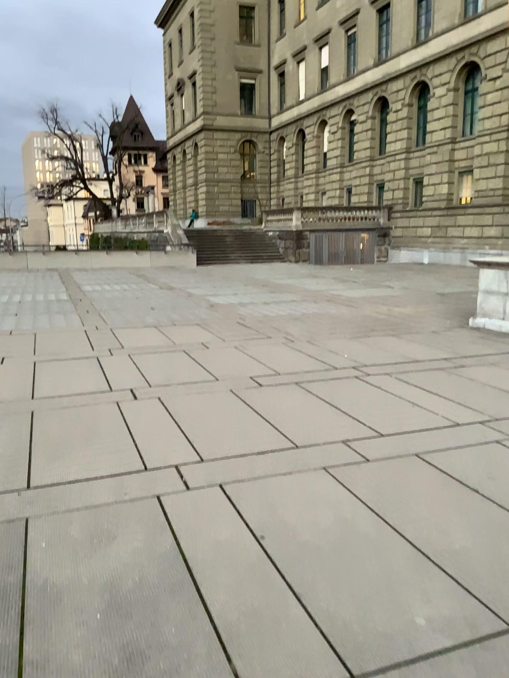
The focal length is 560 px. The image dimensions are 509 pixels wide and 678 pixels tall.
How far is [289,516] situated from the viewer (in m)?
3.19

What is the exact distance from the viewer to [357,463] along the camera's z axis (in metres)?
3.95

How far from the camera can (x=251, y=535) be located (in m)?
2.99

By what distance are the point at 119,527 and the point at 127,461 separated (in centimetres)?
90

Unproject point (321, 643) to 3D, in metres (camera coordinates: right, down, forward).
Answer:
(0.26, 1.22, 2.19)

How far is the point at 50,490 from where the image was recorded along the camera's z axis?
351 centimetres

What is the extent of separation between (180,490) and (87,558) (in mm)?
861

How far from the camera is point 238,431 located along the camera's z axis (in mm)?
4594

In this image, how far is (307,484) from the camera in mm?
3600

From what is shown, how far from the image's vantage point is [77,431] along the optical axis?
4531 millimetres

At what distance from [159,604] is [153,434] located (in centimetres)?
214

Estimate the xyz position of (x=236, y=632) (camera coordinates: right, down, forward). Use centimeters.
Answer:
(-7, 121, 225)

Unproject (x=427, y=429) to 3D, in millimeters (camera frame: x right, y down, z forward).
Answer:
(1438, 810, 4668)

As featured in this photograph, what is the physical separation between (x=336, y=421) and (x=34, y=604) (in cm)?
301

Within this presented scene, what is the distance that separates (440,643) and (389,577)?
0.44 m

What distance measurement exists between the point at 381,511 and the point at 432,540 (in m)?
0.37

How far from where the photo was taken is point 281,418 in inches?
195

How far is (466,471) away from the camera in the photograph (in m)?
3.81
